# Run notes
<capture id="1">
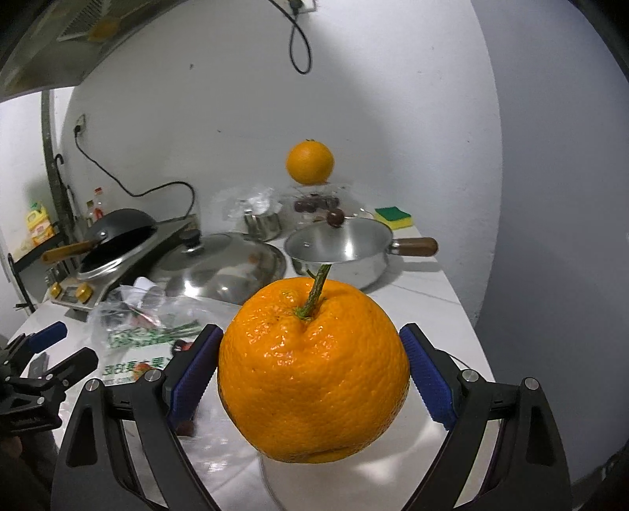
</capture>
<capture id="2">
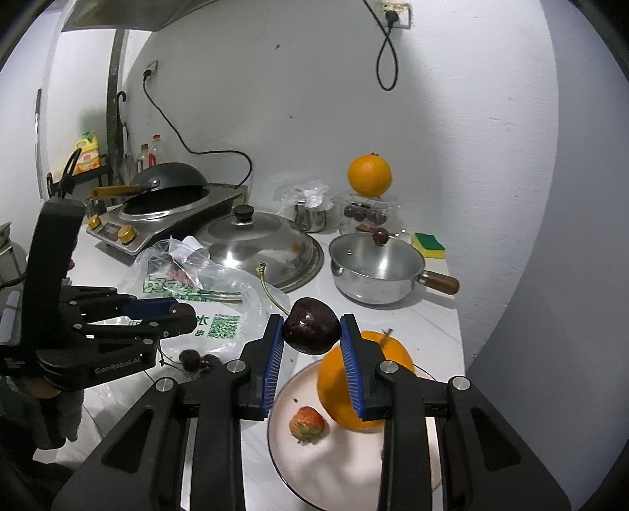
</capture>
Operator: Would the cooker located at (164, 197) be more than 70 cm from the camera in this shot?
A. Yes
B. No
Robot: B
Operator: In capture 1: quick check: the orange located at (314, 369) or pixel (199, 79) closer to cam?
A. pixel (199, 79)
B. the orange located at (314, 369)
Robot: B
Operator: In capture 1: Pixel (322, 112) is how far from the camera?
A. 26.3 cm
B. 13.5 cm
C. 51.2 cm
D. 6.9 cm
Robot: C
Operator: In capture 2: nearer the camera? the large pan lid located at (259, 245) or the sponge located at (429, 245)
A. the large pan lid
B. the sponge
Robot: A
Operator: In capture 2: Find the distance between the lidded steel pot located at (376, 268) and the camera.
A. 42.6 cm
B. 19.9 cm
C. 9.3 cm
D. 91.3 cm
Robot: A
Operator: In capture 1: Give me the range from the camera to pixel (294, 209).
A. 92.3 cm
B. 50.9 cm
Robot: B
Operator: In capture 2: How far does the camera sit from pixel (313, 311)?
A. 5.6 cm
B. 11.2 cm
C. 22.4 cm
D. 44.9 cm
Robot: B
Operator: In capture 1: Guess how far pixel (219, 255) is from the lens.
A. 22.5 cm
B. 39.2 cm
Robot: B
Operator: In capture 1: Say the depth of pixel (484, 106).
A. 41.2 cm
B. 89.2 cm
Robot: A
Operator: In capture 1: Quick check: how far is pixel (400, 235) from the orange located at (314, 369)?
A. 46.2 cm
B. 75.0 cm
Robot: A
